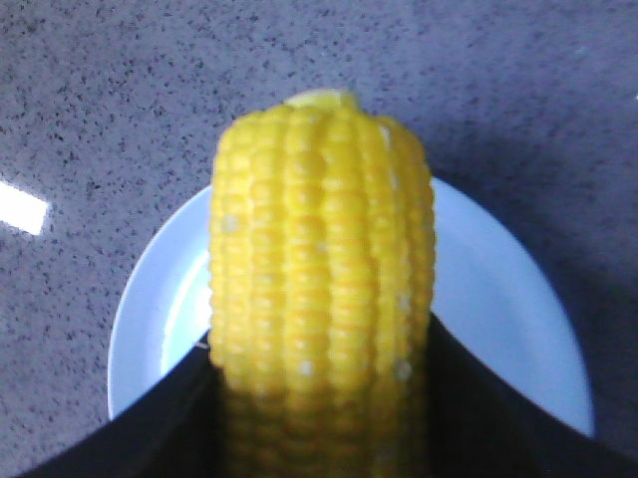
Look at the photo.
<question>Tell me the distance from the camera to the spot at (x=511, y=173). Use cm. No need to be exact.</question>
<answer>20 cm</answer>
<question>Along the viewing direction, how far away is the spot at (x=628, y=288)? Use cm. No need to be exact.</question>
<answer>18 cm</answer>
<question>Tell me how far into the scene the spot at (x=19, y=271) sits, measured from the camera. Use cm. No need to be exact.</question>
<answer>25 cm</answer>
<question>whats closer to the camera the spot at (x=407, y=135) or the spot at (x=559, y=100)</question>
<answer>the spot at (x=407, y=135)</answer>
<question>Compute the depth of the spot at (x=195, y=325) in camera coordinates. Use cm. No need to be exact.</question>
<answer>22 cm</answer>
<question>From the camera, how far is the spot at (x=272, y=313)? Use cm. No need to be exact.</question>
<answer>9 cm</answer>
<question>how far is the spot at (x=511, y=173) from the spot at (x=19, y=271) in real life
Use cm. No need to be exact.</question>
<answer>24 cm</answer>
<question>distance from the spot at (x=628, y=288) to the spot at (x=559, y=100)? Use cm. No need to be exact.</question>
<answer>8 cm</answer>
